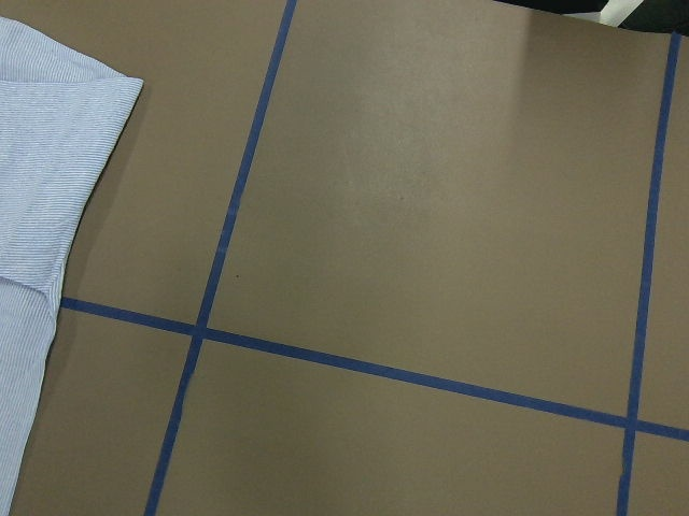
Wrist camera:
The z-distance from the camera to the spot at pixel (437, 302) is 46 cm.
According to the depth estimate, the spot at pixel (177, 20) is 51 cm from the camera.
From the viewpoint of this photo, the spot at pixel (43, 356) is 44 cm away.
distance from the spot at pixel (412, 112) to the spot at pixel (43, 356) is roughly 41 cm
